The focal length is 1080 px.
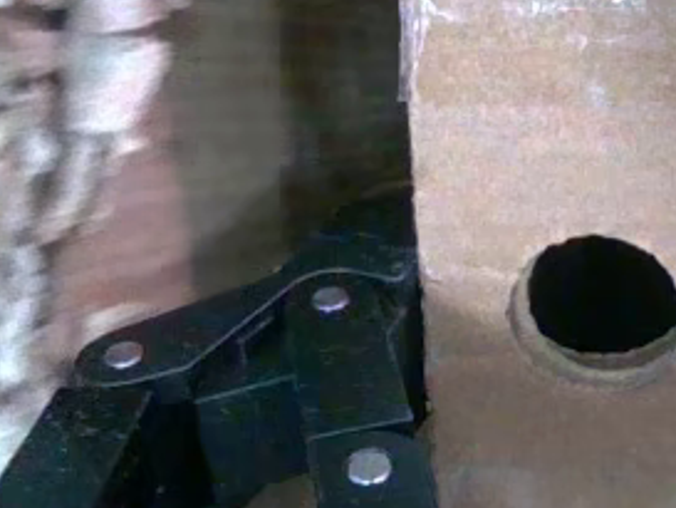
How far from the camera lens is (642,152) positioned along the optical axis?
122mm

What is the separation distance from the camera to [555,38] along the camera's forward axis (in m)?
0.12

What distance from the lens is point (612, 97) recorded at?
0.398ft

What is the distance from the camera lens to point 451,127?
0.422 feet

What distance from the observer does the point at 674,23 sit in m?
0.12
